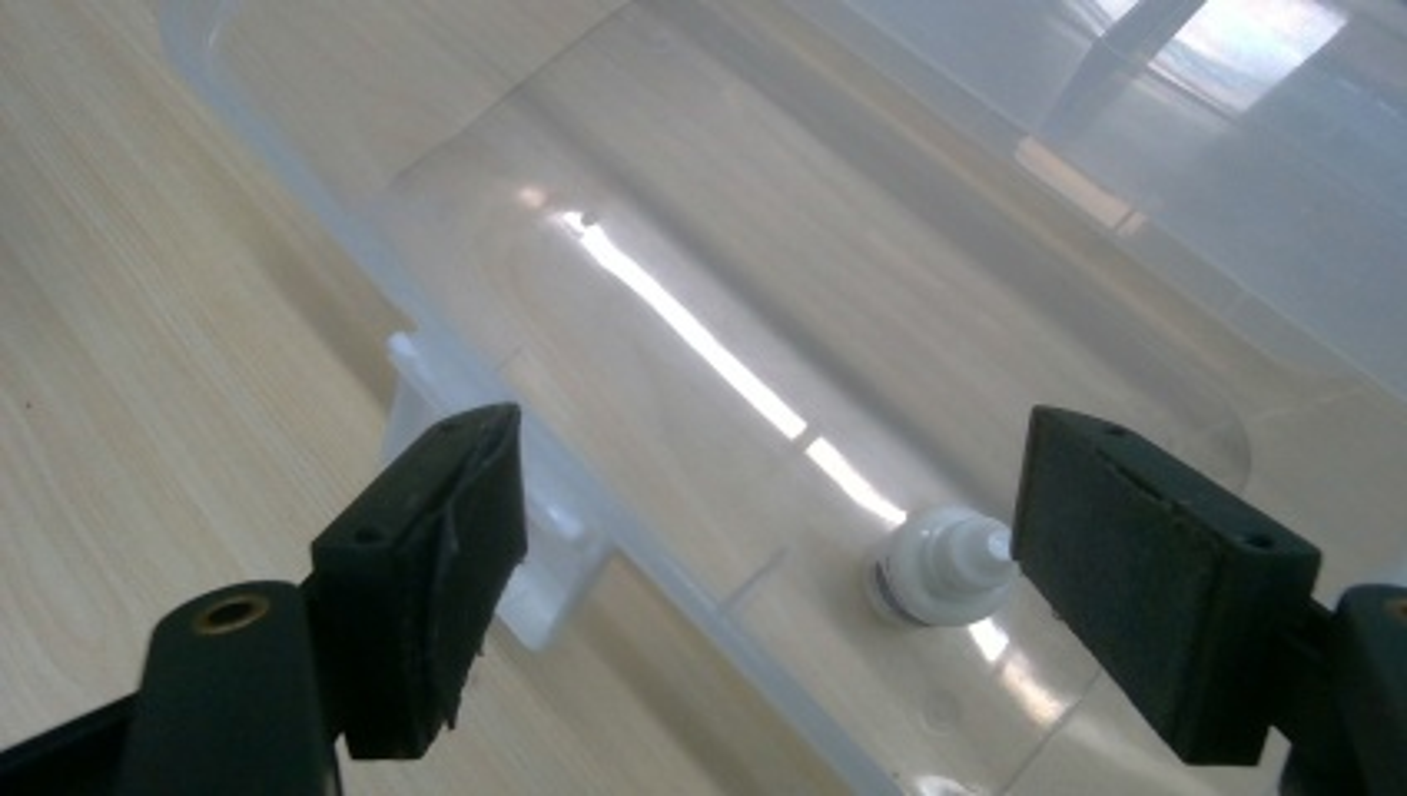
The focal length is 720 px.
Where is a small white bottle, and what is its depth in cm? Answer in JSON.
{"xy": [940, 575], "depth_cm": 17.5}
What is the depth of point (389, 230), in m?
0.281
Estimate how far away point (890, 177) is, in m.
0.276
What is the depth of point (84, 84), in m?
0.310
